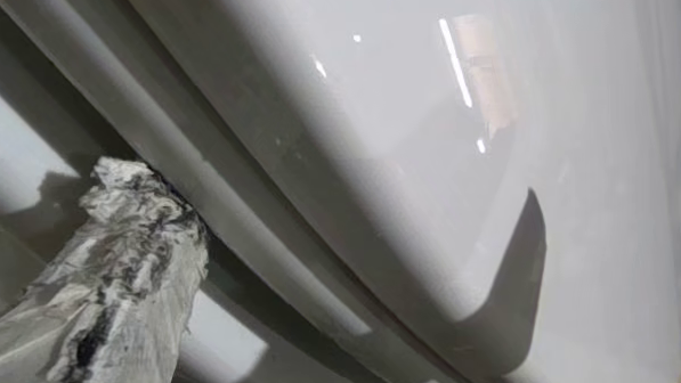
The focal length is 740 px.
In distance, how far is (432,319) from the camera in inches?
5.94

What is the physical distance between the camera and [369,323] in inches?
5.95

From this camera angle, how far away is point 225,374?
0.510 feet

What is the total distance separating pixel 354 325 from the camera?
0.151m

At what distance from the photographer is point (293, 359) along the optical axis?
0.165 meters

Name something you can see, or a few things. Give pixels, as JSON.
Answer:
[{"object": "lid", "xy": [396, 22]}]
